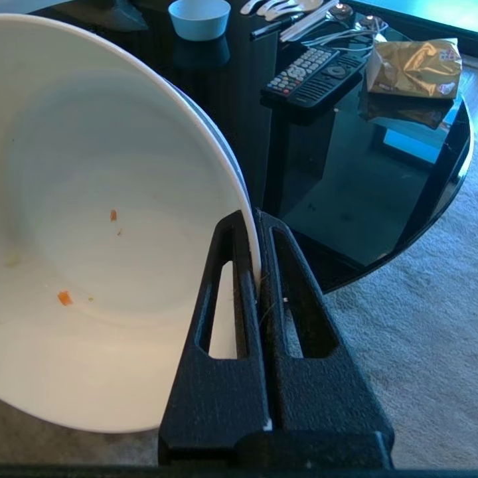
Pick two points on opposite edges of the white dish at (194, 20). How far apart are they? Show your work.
Actual span ≈ 11.1 cm
Edge pixels: (170, 20), (228, 20)
Apparent span = 228 - 170 = 58 px
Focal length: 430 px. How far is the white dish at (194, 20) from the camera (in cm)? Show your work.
Distance from the camera = focal length · actual span / apparent span = 430 · 11.1 / 58 = 82.3 cm
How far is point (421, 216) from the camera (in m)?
0.521
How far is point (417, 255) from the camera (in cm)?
105.3
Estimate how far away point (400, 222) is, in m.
0.515
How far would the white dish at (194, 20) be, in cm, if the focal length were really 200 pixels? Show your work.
Distance from the camera = focal length · actual span / apparent span = 200 · 11.1 / 58 = 38.3 cm
